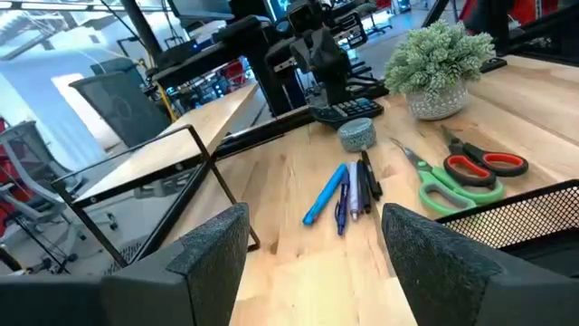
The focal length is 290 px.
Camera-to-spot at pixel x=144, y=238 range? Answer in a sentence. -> I'd estimate 51.2 centimetres.
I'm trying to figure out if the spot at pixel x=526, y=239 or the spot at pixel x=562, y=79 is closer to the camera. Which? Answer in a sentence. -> The spot at pixel x=526, y=239 is closer.
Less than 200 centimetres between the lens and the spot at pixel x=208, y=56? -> yes
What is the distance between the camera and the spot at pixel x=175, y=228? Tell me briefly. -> Maybe 52.0 centimetres.
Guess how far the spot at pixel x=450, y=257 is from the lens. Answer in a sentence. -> The spot at pixel x=450, y=257 sits about 6.8 centimetres away.
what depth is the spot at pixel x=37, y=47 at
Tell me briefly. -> 352.3 centimetres from the camera.
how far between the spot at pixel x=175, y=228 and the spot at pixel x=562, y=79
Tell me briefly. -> Close to 67.3 centimetres.
